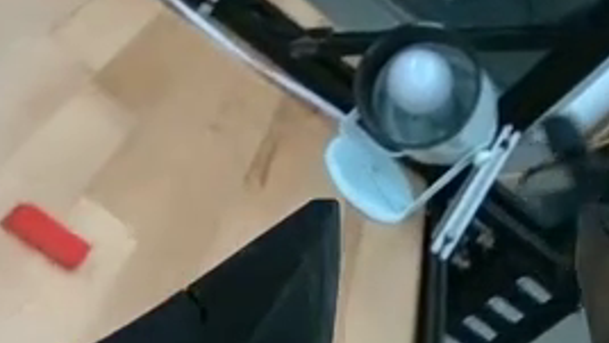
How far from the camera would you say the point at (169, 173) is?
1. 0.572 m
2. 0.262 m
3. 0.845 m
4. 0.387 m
1. 0.572 m
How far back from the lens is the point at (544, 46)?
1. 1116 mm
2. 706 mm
2. 706 mm
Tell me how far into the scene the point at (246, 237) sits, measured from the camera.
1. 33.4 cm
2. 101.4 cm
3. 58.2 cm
3. 58.2 cm
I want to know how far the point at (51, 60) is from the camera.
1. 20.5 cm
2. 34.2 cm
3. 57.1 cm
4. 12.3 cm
3. 57.1 cm
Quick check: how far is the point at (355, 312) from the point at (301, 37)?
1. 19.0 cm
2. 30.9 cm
2. 30.9 cm
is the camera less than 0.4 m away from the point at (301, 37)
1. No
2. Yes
1. No
